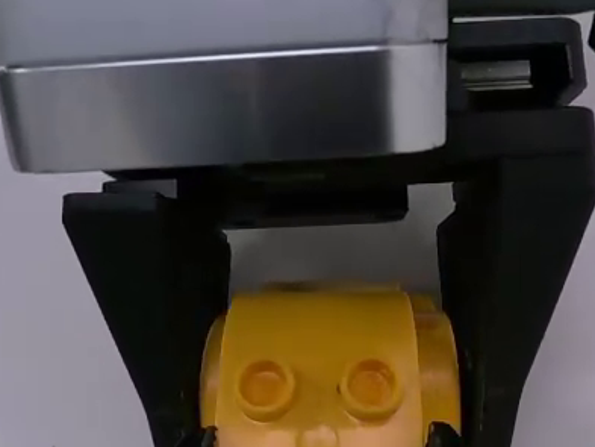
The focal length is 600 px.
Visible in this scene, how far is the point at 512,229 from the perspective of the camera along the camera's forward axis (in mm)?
103

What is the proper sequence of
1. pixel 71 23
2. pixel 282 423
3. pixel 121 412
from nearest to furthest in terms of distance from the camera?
pixel 71 23 → pixel 282 423 → pixel 121 412

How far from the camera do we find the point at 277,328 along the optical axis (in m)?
0.10

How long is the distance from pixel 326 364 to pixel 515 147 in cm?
4.8

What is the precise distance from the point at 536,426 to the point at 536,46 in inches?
3.57

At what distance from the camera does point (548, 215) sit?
10.2cm

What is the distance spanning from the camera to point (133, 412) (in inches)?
6.24

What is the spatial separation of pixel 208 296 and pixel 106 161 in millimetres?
65

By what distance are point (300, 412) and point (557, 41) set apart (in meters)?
0.08

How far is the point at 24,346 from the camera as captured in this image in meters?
0.17

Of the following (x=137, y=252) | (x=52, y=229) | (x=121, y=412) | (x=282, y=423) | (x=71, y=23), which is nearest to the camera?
(x=71, y=23)

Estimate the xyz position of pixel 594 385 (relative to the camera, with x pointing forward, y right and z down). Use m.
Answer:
(0.148, 0.076, 0.042)

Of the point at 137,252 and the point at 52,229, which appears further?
the point at 52,229

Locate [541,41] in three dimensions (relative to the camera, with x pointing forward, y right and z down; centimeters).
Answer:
(11.3, 4.7, -3.5)

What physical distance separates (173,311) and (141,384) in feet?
0.06

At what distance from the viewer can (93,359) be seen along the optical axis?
0.17 meters

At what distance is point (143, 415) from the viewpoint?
15.8cm

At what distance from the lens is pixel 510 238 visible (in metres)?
0.10

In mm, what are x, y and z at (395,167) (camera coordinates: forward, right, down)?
(111, 18, -10)

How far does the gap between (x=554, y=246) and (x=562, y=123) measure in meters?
0.02

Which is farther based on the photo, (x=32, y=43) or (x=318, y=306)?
(x=318, y=306)

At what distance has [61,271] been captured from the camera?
19.0 centimetres
